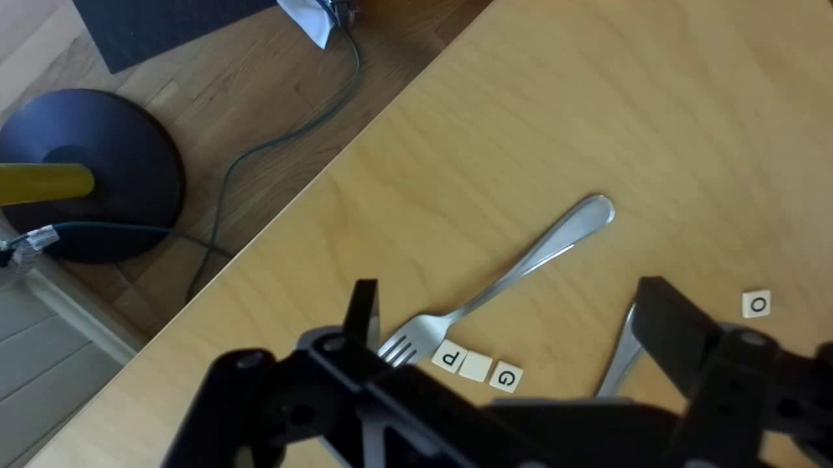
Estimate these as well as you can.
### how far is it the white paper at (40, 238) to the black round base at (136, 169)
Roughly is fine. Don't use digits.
Twenty-one centimetres

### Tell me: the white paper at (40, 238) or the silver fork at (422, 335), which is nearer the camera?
The silver fork

